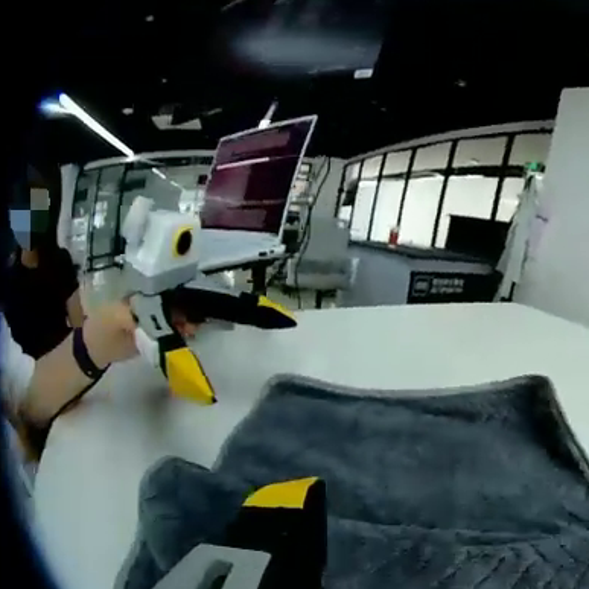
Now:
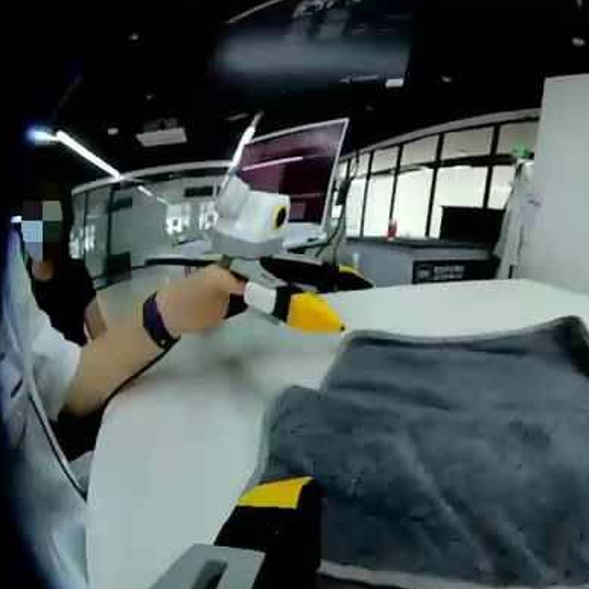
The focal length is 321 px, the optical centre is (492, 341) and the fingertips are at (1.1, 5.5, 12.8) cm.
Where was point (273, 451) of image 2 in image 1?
[144, 536]
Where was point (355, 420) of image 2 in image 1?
[216, 518]
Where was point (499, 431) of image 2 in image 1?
[387, 562]
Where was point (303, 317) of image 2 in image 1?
[179, 378]
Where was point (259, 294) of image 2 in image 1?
[145, 343]
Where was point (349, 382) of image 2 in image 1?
[249, 446]
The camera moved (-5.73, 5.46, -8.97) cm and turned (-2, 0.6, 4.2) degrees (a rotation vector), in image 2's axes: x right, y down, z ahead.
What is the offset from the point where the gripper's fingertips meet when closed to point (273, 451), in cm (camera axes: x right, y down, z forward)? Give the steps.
Same point in image 1: (144, 536)
Lens distortion: too large to triangulate
Estimated depth ≈ 15.9 cm
Right of the camera ≈ -13.9 cm
Down from the camera ≈ 6.9 cm
From the fingertips = (right, down, depth) - fingertips = (-13.9, 6.9, 15.9) - (1.1, 5.5, 12.8) = (-15.0, 1.4, 3.1) cm
Between the fingers? no
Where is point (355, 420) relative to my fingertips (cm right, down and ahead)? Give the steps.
Same point in image 1: (216, 518)
Lens distortion: too large to triangulate
Estimated depth ≈ 20.1 cm
Right of the camera ≈ -9.4 cm
Down from the camera ≈ 5.4 cm
From the fingertips = (right, down, depth) - fingertips = (-9.4, 5.4, 20.1) - (1.1, 5.5, 12.8) = (-10.5, -0.1, 7.3) cm
Between the fingers? no
